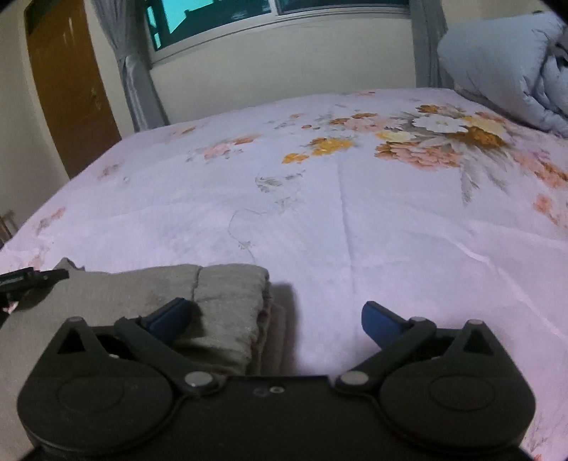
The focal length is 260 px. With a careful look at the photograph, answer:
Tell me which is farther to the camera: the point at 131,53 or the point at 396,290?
the point at 131,53

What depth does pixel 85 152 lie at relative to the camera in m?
1.606

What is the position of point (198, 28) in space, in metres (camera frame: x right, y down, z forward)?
(-0.492, -1.272, 1.138)

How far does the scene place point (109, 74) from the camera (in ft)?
4.019

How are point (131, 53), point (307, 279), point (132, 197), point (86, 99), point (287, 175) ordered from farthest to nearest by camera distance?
point (86, 99) → point (131, 53) → point (132, 197) → point (287, 175) → point (307, 279)

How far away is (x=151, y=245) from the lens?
265mm

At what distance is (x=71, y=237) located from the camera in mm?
358

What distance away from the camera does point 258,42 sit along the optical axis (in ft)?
3.790

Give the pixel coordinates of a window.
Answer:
(220, 17)

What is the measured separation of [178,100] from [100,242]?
1430 millimetres

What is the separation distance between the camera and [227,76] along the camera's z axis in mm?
1280

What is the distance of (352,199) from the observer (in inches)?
9.93

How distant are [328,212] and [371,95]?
696 mm

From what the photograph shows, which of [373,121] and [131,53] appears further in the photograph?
[131,53]

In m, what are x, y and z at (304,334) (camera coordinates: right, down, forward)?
(0.014, 0.056, 0.150)

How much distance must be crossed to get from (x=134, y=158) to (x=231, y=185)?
55.5 centimetres

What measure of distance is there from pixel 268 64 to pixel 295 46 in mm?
180

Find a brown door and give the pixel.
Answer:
(71, 92)

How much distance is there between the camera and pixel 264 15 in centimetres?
106.0
